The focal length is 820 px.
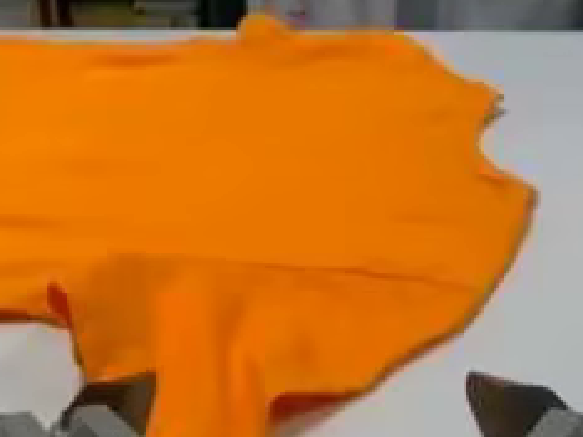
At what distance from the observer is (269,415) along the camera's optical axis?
12.11 inches

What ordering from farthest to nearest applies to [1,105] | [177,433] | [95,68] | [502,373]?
[95,68] → [1,105] → [502,373] → [177,433]

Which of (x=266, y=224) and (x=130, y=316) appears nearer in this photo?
(x=130, y=316)

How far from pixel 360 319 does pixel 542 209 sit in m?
0.152

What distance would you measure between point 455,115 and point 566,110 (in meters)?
0.085

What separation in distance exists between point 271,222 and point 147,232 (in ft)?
0.216

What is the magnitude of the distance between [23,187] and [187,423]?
0.239 meters

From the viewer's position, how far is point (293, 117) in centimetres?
57.7

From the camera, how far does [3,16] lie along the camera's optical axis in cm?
192.5

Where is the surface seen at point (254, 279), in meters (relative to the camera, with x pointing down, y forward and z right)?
(0.028, 0.383, -0.018)

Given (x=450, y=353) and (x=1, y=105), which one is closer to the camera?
(x=450, y=353)

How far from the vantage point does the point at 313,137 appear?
54.3 cm

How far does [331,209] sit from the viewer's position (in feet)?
1.480

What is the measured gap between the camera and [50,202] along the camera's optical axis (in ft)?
1.524

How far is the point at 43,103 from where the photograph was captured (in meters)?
0.605

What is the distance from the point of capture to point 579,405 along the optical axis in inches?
12.40

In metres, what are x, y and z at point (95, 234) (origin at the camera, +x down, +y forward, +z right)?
(0.008, 0.429, -0.103)
